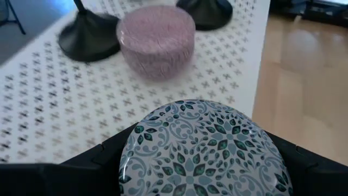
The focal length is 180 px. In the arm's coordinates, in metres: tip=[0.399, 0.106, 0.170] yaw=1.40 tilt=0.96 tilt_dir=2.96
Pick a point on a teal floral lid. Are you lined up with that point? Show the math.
Teal floral lid: pixel (198, 150)
Spot straight below the gripper: (191, 130)
Error right in the image: about -0.002 m
Error up in the image: about -0.025 m
Image right, in the arm's axes = (cos(yaw), sin(yaw)) = (cos(1.40), sin(1.40)) = (0.170, 0.985)
Image up, in the arm's axes = (-sin(yaw), cos(yaw)) = (-0.985, 0.170)
Move = error right * image right + error up * image up = -0.002 * (0.170, 0.985) + (-0.025) * (-0.985, 0.170) = (0.024, -0.006) m
New position = tip + move = (0.399, 0.106) + (0.024, -0.006) = (0.423, 0.100) m
Distance to move = sqrt(0.024^2 + (-0.006)^2) = 0.025 m
Lined up (within 0.02 m)? 0.025 >= 0.02, so no
